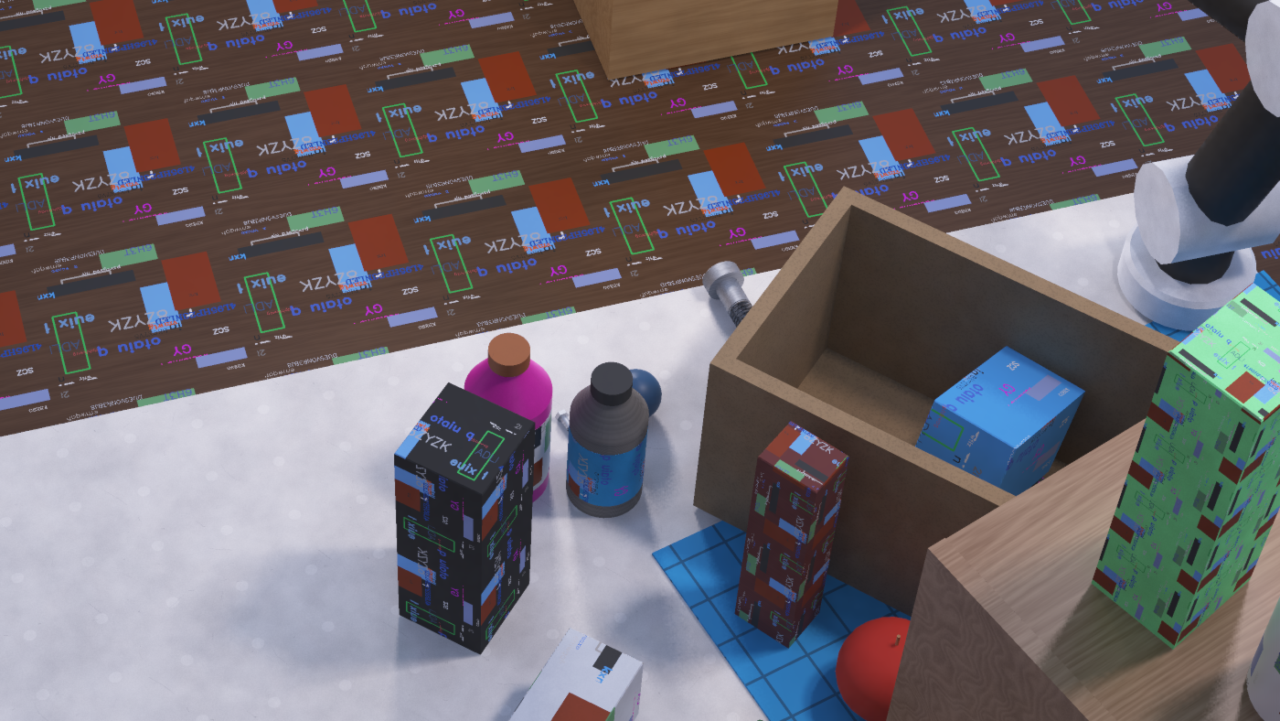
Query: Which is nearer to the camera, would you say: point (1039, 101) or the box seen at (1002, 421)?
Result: the box seen at (1002, 421)
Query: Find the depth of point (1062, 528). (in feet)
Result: 5.1 feet
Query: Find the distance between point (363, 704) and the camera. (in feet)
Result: 6.1 feet
